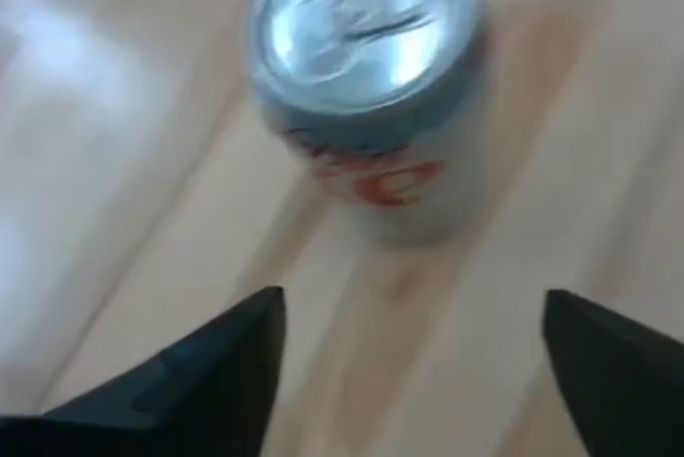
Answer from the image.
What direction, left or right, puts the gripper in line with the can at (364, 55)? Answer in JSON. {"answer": "left"}
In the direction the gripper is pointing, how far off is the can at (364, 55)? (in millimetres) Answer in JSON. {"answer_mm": 33}
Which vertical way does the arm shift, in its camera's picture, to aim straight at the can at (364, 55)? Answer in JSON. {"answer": "up"}
